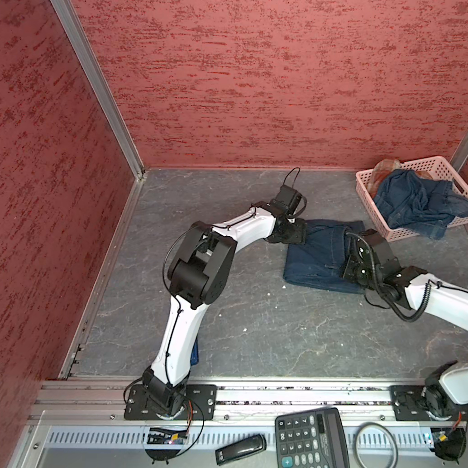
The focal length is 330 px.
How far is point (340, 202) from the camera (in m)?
1.15
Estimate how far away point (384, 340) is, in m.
0.85
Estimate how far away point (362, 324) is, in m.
0.88
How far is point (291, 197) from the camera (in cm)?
84.0
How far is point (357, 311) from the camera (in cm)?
90.1
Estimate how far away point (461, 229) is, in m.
1.08
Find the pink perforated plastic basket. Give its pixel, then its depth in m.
(440, 170), 1.189 m
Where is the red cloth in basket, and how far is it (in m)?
(385, 165), 1.110 m
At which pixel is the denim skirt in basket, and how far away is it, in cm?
(407, 199), 104.0 cm
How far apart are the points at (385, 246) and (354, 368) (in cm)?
33.2
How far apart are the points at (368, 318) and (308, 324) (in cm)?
16.4
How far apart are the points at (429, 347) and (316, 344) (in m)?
0.29
